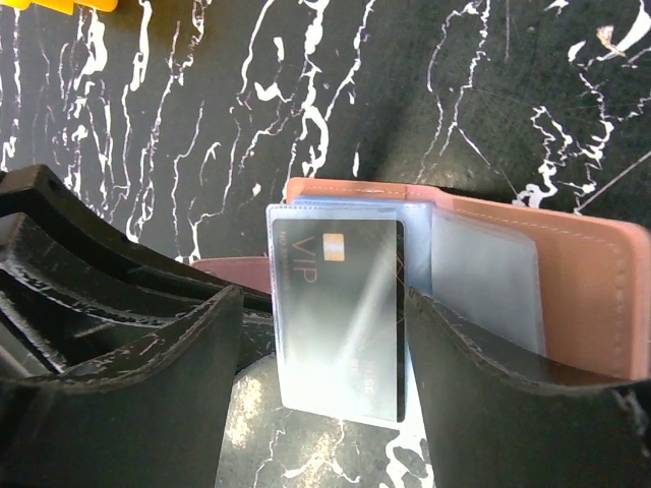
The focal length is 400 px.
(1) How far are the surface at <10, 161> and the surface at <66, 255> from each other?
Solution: Best guess: 34.4 cm.
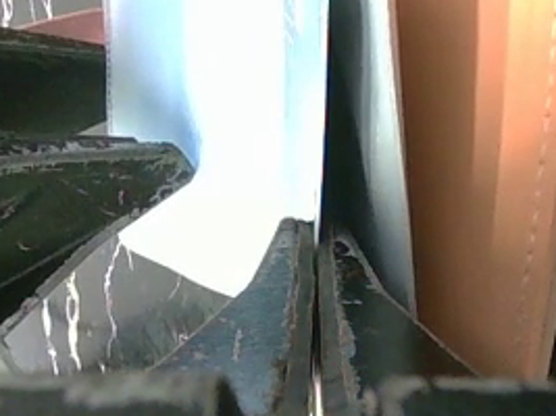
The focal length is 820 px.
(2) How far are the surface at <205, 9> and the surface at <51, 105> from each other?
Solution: Best guess: 5.7 cm.
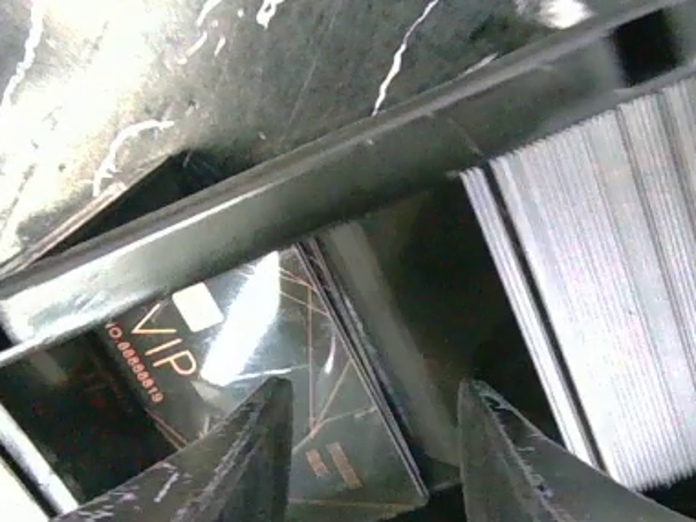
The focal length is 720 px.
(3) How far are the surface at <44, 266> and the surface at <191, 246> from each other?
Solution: Best guess: 2.1 cm.
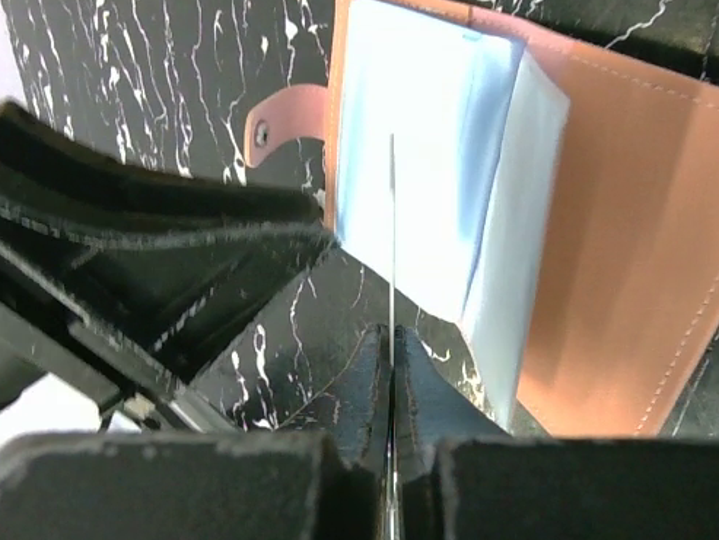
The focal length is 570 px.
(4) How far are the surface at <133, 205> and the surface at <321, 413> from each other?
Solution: Best guess: 16.7 cm.
